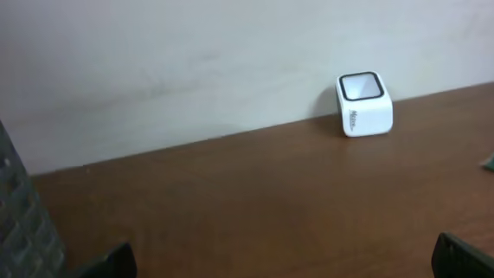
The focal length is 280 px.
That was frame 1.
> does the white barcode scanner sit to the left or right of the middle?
Right
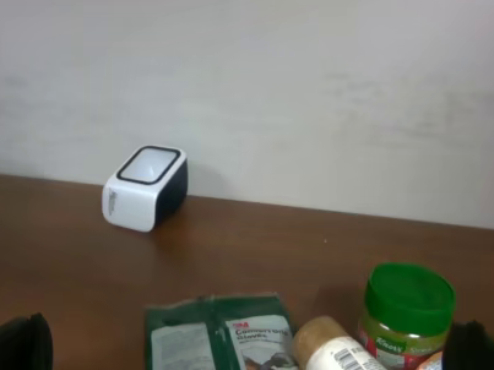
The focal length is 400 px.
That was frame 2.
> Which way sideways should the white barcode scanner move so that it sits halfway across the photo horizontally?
Right
